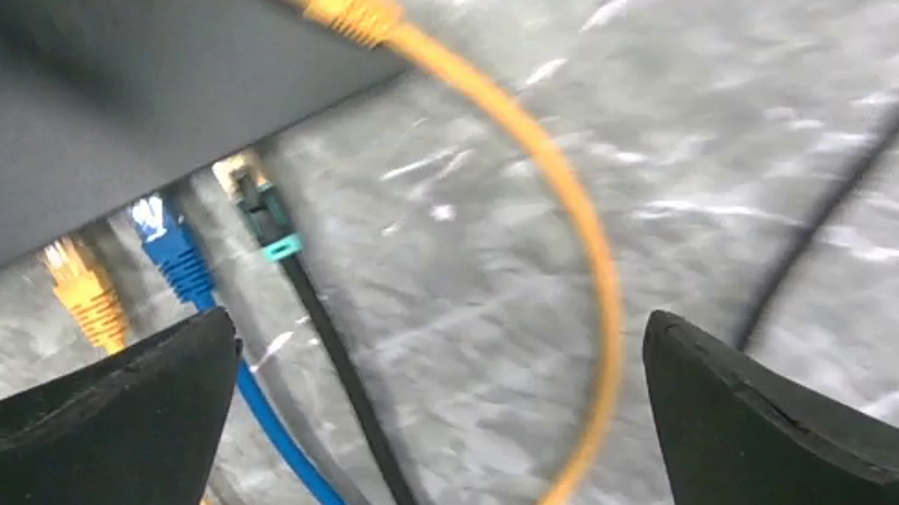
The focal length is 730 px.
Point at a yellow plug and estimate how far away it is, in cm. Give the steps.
Pixel: (83, 288)
Endpoints: (67, 309), (110, 280)
Span in the image = √((110 − 67)² + (309 − 280)²) = 52 px
True span ≈ 1.5 cm
Distance = focal length × true span / span in the image = 730 × 1.5 / 52 = 21.1 cm
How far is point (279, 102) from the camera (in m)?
0.20
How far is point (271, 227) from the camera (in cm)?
21.7
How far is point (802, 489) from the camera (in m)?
0.08
